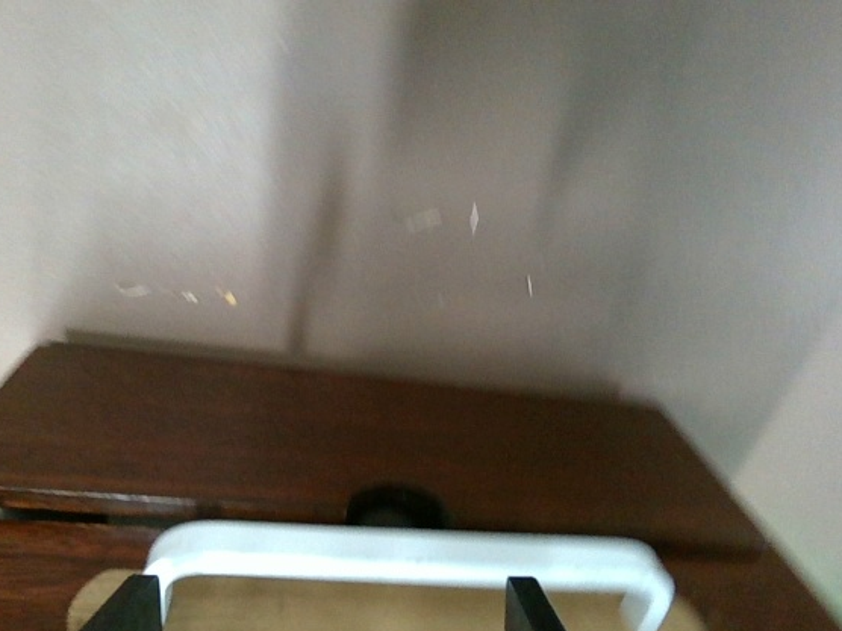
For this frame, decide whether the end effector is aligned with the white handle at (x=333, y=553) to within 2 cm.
yes
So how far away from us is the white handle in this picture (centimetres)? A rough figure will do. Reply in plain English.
17 cm or so.
